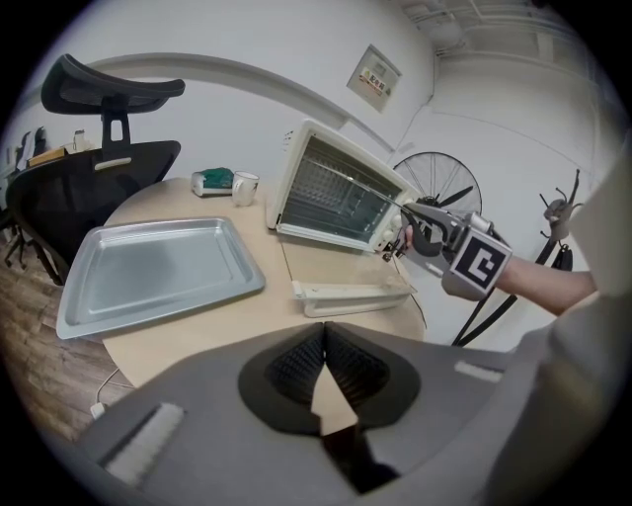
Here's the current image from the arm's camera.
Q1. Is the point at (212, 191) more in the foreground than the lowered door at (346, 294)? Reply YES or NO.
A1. NO

